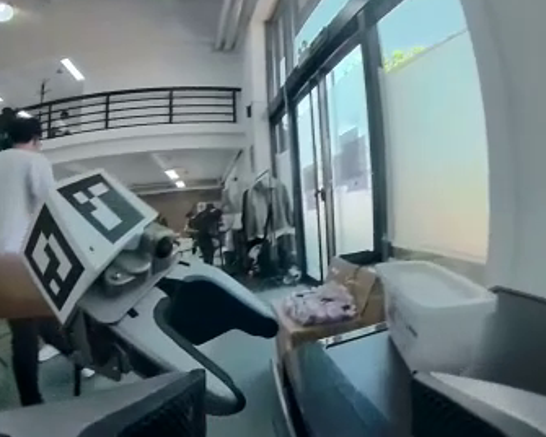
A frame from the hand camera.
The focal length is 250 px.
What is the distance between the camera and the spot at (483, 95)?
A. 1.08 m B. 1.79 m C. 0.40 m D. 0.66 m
D.
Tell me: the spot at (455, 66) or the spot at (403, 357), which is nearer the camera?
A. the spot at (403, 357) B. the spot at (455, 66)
A.
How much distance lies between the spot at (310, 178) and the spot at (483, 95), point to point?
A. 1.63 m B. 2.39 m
B.
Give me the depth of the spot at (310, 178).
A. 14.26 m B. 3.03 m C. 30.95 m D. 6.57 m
B.
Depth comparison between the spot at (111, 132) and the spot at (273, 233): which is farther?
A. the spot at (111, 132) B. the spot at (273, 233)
A.
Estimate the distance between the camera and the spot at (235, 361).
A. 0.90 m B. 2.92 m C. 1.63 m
C.
